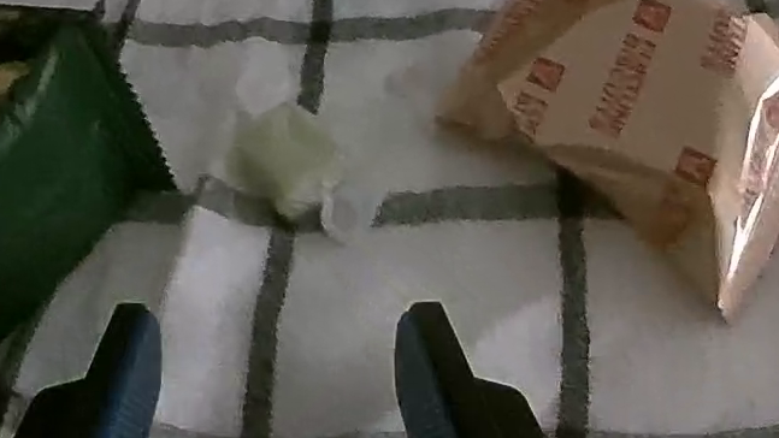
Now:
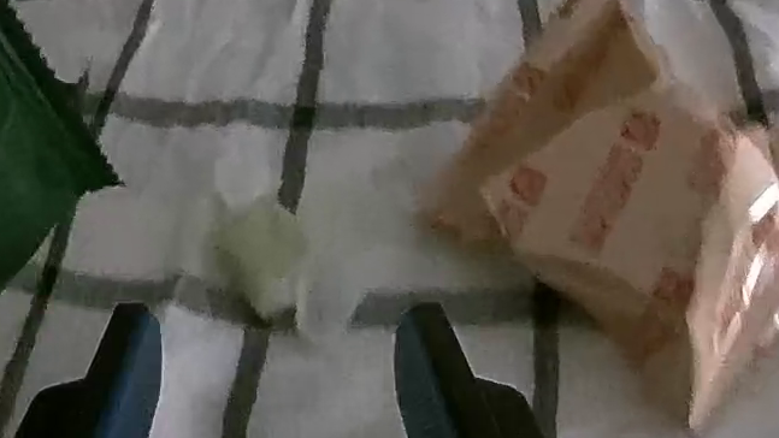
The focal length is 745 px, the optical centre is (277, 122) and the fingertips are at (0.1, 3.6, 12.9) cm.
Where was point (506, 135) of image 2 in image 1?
[520, 34]
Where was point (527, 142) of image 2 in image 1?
[542, 38]
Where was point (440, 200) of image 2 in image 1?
[458, 102]
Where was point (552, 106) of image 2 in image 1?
[563, 2]
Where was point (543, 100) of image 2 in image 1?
out of view
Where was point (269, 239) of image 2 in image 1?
[291, 142]
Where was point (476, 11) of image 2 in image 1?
out of view
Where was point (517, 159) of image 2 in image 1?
[532, 54]
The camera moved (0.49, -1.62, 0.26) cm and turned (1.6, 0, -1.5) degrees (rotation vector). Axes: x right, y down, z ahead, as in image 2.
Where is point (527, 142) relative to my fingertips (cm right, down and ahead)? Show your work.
Match in image 1: (542, 38)
Lens distortion: too large to triangulate
Estimated depth ≈ 14.4 cm
Right of the camera ≈ 5.0 cm
Down from the camera ≈ 0.4 cm
From the fingertips = (right, down, depth) - fingertips = (5.0, 0.4, 14.4) - (0.1, 3.6, 12.9) = (4.9, -3.2, 1.5) cm
Is that point where the fingertips would close? no
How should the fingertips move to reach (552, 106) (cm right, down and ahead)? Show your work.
Match in image 1: (563, 2)
Lens distortion: too large to triangulate
Estimated depth ≈ 14.4 cm
Right of the camera ≈ 5.6 cm
Down from the camera ≈ -0.3 cm
From the fingertips = (right, down, depth) - fingertips = (5.6, -0.3, 14.4) - (0.1, 3.6, 12.9) = (5.5, -3.9, 1.5) cm
Is that point where the fingertips would close? no
